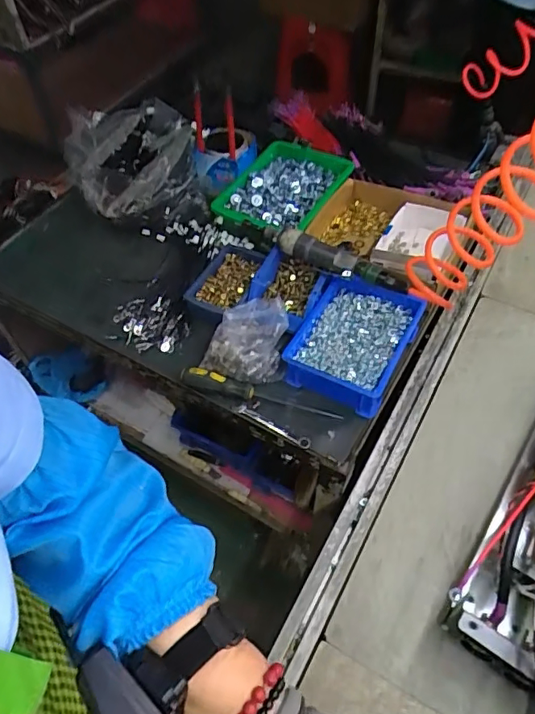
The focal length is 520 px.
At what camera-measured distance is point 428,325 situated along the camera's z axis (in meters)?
0.831

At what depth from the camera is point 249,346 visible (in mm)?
752

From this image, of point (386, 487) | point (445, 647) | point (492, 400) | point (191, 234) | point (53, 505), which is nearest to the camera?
point (53, 505)

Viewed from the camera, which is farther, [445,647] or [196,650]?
[445,647]

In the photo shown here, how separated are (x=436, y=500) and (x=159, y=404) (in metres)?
0.678

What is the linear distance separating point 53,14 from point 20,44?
0.174m

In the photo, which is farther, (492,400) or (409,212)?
(409,212)

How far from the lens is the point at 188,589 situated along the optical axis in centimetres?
32.4

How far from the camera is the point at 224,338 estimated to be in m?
0.770

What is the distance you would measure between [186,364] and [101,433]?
1.479 feet

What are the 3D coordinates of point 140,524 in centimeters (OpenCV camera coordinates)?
(-8.0, 10.5, 32.4)

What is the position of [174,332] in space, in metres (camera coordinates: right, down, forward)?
(-0.149, -0.039, 0.827)

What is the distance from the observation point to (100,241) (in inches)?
39.08

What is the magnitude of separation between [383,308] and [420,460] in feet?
0.759

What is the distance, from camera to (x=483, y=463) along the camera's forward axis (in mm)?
712

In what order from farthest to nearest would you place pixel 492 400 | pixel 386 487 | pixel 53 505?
1. pixel 492 400
2. pixel 386 487
3. pixel 53 505

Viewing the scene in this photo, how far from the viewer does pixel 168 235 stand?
959 millimetres

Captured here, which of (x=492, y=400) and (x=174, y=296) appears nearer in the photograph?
(x=492, y=400)

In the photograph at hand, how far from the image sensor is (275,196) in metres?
0.939

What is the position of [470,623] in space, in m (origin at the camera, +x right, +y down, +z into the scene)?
(0.197, 0.258, 0.501)

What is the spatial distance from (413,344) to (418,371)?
44mm

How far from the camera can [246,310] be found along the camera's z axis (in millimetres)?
790

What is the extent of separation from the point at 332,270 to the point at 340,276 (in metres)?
0.017
